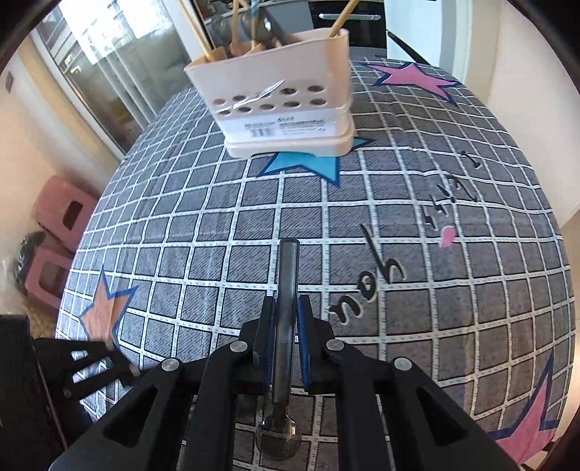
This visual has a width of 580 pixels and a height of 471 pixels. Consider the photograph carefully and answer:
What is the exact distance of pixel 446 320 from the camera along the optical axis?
0.129m

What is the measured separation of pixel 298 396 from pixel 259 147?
24.4cm

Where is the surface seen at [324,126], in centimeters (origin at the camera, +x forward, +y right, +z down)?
(19.5, 4.0, -12.0)

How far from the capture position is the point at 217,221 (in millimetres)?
217

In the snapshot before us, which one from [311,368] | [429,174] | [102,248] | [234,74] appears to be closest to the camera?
[311,368]

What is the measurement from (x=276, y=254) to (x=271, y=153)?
5.17 inches

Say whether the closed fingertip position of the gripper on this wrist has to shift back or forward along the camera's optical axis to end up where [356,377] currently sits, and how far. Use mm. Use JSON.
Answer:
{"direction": "back", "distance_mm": 68}

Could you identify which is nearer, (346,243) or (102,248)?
(346,243)

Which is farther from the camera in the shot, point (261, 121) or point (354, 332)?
point (261, 121)

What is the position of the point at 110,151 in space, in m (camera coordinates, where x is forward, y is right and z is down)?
(0.766, -0.843, -0.470)

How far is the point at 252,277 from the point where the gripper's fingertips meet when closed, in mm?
62

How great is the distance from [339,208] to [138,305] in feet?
0.747

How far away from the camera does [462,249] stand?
0.148m

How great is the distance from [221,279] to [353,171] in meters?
0.164

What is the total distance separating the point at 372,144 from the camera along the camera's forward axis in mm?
222

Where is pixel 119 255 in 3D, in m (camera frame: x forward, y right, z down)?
(0.237, -0.217, 0.010)

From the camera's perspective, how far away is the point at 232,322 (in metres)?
0.169

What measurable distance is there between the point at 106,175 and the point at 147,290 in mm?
1119

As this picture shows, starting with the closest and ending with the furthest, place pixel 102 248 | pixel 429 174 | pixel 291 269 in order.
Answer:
pixel 291 269 < pixel 429 174 < pixel 102 248

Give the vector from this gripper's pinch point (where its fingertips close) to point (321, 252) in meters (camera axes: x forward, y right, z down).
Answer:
(0.050, 0.029, -0.033)

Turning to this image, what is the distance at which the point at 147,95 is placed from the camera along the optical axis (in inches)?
20.58

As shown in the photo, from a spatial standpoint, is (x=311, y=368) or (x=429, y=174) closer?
(x=311, y=368)

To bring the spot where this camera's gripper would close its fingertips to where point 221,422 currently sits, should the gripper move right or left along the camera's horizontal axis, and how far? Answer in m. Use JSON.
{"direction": "left", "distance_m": 0.018}

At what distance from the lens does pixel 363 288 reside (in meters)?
0.158

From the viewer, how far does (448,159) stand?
19.0 centimetres

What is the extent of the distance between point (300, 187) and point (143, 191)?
0.243m

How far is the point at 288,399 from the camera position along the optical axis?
0.360 feet
